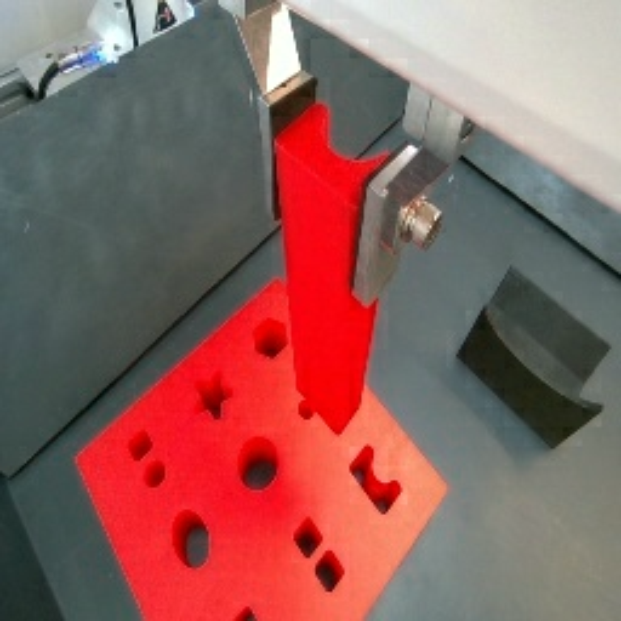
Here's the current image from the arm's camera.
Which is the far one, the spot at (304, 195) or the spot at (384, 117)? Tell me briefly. Probably the spot at (384, 117).
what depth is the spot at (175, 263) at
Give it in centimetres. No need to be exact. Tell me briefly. The spot at (175, 263) sits about 43 centimeters away.
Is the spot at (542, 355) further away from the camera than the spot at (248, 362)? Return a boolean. True
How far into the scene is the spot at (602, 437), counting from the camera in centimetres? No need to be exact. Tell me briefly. It's roughly 40 centimeters from the lens.
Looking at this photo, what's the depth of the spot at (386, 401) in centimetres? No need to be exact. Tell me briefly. I'd say 41 centimeters.
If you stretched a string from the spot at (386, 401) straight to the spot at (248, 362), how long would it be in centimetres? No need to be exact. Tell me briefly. The distance is about 15 centimeters.
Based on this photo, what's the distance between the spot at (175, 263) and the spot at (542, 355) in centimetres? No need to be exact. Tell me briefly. Looks like 43 centimeters.
